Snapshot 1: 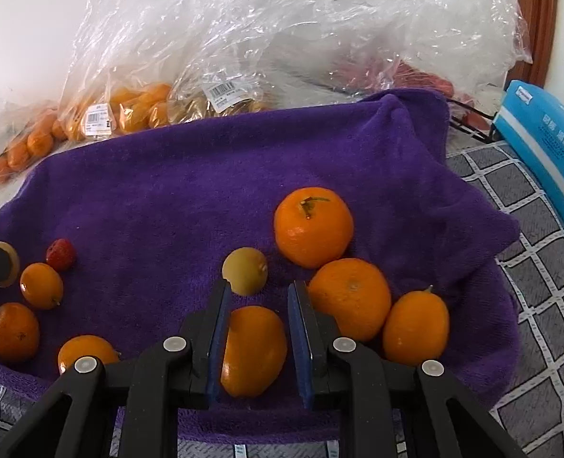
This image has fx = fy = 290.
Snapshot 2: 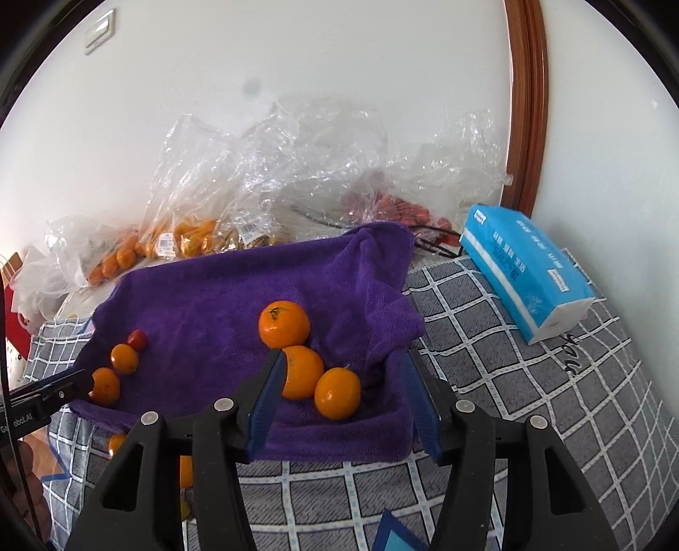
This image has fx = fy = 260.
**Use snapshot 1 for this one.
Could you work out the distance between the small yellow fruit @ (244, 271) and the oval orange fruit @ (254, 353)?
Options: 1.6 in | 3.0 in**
1.6 in

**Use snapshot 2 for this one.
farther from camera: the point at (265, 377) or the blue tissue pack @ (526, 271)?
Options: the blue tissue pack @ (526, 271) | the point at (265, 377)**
the blue tissue pack @ (526, 271)

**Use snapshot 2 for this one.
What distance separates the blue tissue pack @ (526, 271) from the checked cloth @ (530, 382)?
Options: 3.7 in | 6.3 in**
3.7 in

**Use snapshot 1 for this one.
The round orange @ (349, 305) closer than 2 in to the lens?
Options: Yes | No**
No

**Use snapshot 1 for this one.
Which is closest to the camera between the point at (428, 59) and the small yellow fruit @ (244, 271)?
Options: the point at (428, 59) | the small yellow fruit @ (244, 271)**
the small yellow fruit @ (244, 271)

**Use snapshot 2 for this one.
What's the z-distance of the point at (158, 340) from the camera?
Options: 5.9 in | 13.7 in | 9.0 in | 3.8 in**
9.0 in

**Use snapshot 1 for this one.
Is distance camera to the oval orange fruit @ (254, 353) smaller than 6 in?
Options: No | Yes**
Yes

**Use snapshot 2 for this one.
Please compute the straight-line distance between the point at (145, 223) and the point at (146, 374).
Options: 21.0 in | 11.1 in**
11.1 in

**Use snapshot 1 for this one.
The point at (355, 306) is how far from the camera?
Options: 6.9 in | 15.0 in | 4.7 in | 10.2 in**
4.7 in

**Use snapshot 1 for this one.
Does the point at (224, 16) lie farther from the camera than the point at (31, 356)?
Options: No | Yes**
Yes

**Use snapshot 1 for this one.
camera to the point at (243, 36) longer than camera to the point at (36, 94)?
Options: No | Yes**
No

